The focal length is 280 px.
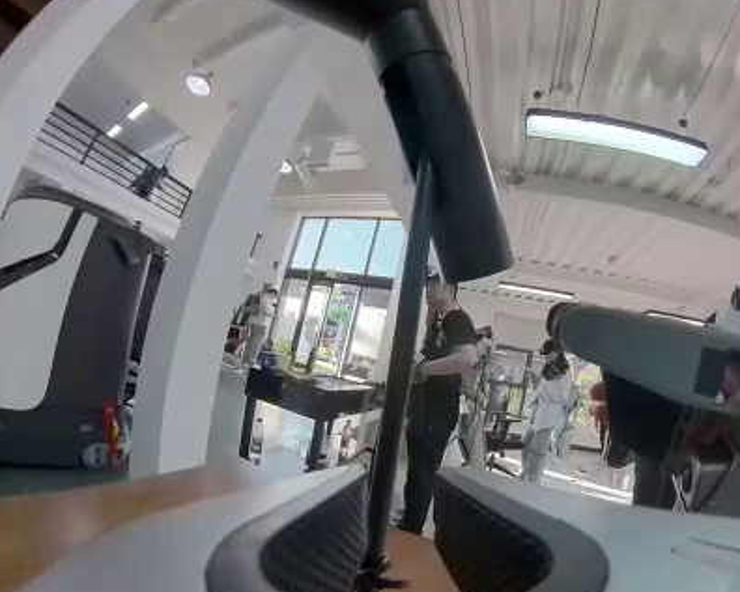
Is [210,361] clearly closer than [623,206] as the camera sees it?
Yes

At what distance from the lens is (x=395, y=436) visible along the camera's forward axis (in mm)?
119

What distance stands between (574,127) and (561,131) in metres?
0.082

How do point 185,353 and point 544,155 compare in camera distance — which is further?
point 544,155

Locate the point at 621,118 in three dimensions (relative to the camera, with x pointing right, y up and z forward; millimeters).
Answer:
(1652, 1289, 1353)

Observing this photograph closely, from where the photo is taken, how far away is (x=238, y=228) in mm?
1010

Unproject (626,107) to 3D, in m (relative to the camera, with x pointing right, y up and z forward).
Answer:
(1.621, 1.319, 1.259)

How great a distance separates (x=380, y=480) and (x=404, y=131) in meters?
0.183

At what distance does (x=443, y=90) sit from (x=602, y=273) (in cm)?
448.7

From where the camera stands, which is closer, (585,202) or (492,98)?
(492,98)

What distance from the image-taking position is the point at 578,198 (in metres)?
2.004

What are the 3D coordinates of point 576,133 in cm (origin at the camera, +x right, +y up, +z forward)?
(118.4, 101.2, 132.6)

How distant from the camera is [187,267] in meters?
0.897

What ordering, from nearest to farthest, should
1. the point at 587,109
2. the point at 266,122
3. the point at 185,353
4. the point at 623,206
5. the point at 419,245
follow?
the point at 419,245, the point at 185,353, the point at 266,122, the point at 587,109, the point at 623,206

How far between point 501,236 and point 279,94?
1.300 metres

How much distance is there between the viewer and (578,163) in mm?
1900

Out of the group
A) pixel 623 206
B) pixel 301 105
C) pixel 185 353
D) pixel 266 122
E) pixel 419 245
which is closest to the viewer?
pixel 419 245

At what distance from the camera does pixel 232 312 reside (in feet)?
3.372

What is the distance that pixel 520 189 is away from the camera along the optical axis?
220.1 cm

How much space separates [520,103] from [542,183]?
77.6 cm

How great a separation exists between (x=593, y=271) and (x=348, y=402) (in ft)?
12.762

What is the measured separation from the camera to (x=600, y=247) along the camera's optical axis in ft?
9.063

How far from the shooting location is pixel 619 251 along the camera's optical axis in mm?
2659
